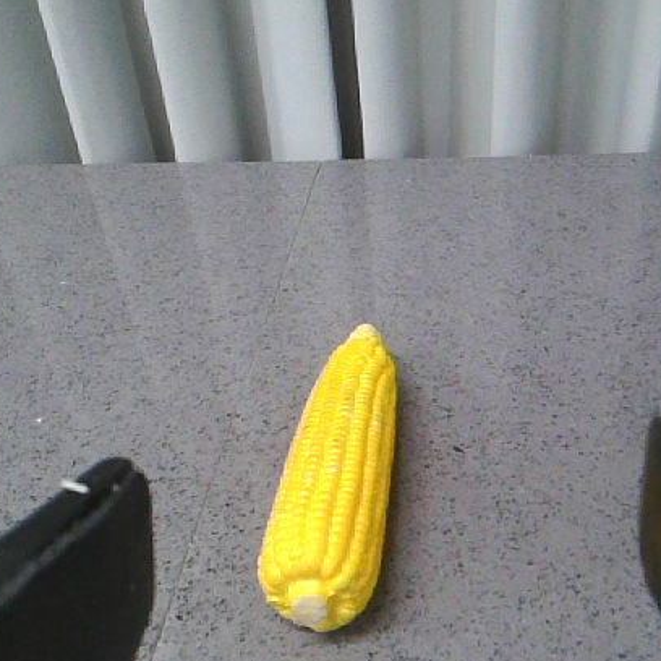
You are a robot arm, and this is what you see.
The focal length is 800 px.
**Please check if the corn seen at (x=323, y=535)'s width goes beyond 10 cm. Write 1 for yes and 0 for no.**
0

